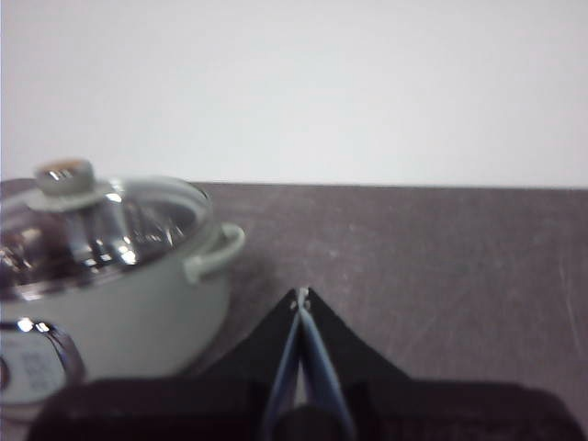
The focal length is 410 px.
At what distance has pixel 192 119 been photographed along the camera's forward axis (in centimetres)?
84.7

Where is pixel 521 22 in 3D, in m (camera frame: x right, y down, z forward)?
(0.348, -0.311, 0.657)

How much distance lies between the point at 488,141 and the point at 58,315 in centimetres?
70.8

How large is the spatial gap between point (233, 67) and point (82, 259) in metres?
0.483

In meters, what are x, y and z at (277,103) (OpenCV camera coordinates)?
(-0.047, -0.223, 0.796)

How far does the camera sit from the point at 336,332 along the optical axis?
0.324 feet

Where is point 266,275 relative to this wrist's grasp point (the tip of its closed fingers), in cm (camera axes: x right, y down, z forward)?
(-4.5, 4.7, 40.5)

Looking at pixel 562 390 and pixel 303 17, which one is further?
pixel 303 17

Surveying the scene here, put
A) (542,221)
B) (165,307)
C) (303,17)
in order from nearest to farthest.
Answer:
1. (165,307)
2. (542,221)
3. (303,17)

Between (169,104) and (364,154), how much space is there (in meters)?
0.407

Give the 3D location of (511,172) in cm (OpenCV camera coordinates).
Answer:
(38.1, -8.5, 75.5)

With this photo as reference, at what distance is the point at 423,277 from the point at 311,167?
0.390m

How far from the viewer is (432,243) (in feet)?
1.916

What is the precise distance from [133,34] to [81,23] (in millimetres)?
111

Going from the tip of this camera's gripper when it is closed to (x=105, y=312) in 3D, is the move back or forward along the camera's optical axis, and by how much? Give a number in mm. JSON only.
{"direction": "forward", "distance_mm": 165}

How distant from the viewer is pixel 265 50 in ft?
2.493

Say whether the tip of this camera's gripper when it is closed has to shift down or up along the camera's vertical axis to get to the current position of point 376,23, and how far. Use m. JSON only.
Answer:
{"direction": "up", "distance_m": 0.356}

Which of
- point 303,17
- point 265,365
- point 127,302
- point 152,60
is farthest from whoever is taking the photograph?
point 152,60

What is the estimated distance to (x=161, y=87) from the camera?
832 mm

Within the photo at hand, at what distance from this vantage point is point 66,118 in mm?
905

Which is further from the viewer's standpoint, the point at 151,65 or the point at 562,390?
the point at 151,65

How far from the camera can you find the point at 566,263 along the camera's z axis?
518 millimetres

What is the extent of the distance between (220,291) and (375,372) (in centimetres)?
32.6

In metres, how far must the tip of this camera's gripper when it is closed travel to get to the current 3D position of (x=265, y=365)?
0.051

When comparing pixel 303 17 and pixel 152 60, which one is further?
pixel 152 60

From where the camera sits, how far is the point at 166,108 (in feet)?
2.786

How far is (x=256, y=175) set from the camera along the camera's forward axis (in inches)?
34.13
